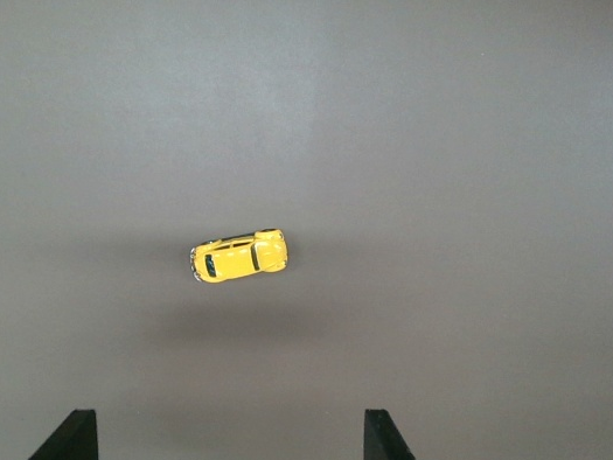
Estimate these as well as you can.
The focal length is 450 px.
how far left-right is the yellow beetle car relative to the hand
0.4 inches to the right
The yellow beetle car: how far in front of the fingers, along the direction the hand points?
13.1 inches
In the wrist camera, up or down from the end effector centerline, how far is the yellow beetle car?
1.2 inches up
